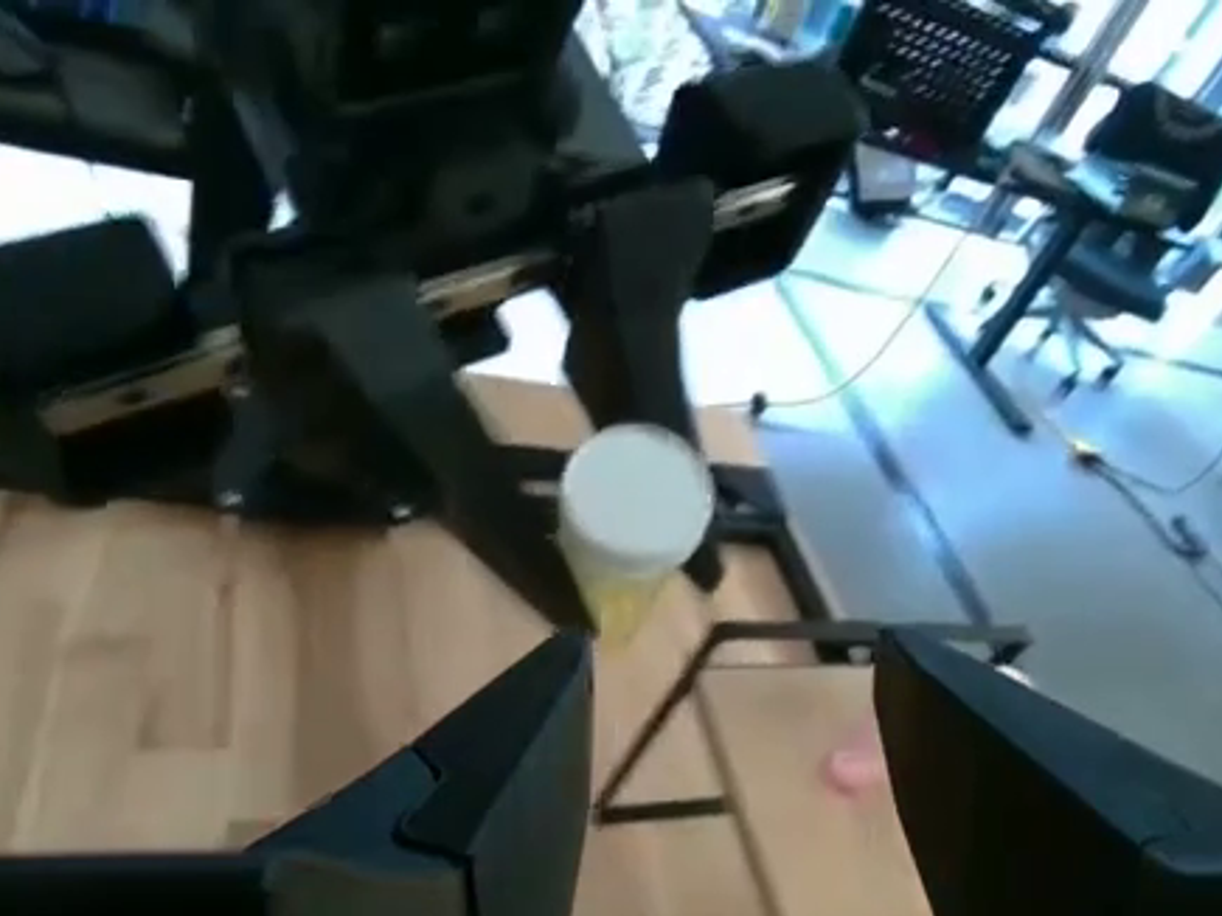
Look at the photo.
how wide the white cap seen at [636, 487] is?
Around 0.027 m
